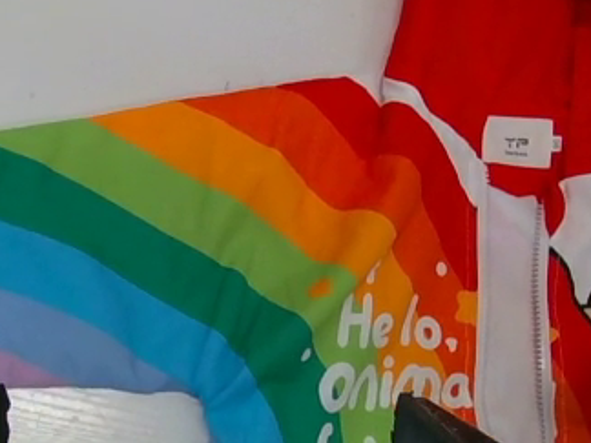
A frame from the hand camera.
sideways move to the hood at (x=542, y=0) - Right by 207 mm.
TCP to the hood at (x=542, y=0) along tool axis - 371 mm.
